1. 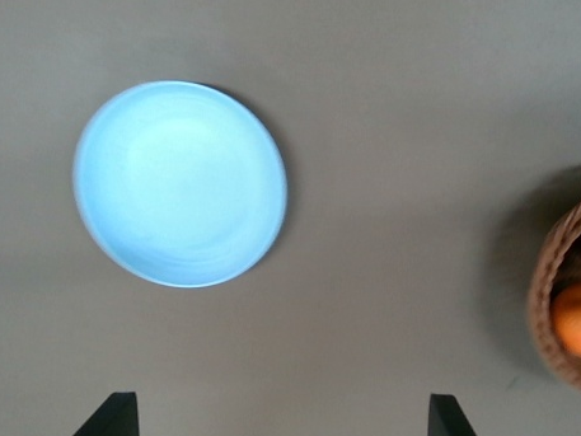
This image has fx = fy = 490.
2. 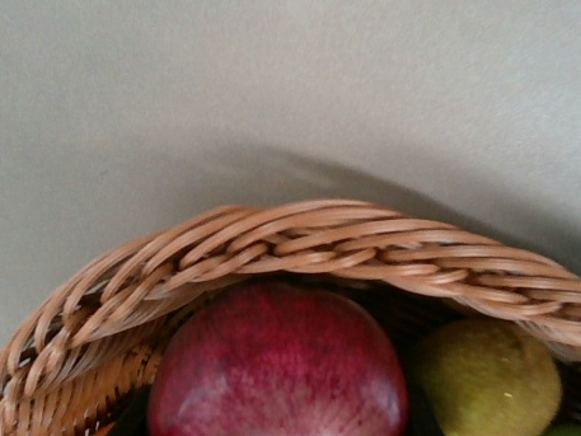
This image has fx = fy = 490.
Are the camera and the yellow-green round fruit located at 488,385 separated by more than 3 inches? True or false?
True.

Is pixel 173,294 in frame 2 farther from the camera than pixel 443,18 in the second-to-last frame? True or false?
False.

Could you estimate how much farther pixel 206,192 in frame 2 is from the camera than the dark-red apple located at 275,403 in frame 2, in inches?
3.3 inches.

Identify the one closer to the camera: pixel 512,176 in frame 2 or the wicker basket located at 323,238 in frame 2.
The wicker basket located at 323,238 in frame 2.

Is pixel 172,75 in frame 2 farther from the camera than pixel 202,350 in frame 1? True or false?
False.

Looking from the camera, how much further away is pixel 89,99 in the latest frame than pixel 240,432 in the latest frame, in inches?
3.0 inches.

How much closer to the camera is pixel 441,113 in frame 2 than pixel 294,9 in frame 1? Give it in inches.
10.6 inches.

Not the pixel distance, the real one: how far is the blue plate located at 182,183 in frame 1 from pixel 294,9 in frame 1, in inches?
7.6 inches.

